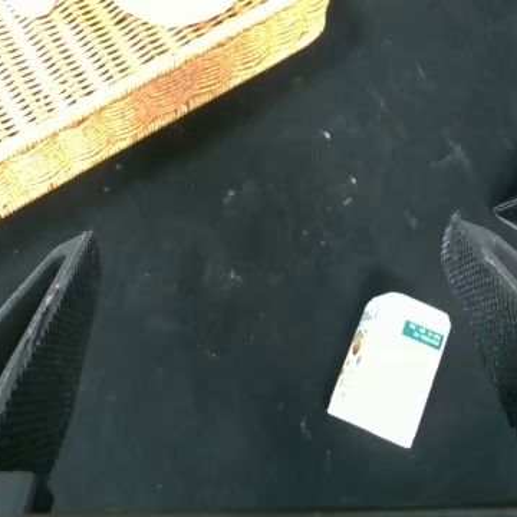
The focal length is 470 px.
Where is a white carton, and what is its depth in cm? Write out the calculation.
Location: (384, 382)
Opposite edges: (368, 430), (416, 301)
Apparent span = sqrt((416 - 368)^2 + (430 - 301)^2) = 138 px
Real span: about 7.8 cm
Depth = focal length * real span / apparent span = 470 * 7.8 / 138 = 26.6 cm
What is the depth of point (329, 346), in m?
0.298
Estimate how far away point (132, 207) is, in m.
0.310
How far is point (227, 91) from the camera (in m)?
0.331
